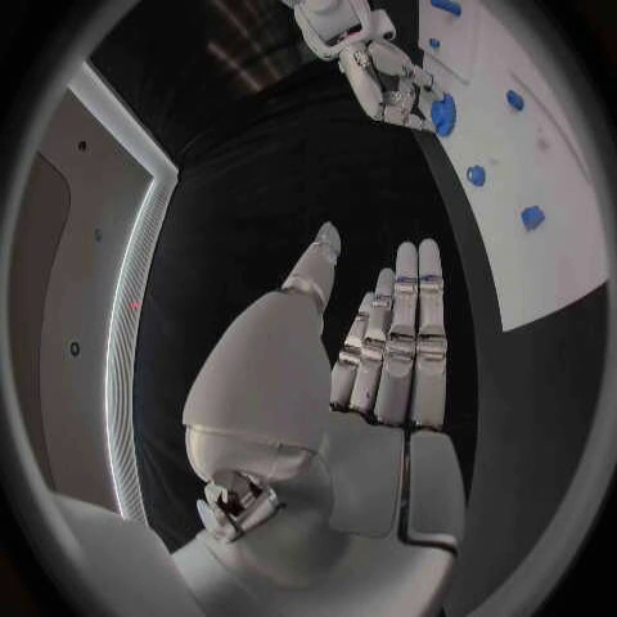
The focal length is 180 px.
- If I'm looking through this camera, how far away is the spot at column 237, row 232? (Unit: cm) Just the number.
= 76.2
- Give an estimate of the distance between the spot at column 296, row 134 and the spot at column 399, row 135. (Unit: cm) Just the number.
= 59.1
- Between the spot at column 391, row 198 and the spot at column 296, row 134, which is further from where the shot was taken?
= spot at column 296, row 134
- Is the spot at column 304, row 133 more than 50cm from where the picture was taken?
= yep
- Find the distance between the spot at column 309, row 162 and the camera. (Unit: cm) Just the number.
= 76.4
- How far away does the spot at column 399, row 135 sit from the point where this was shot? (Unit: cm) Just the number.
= 69.6
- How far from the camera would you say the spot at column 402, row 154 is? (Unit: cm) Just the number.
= 66.3
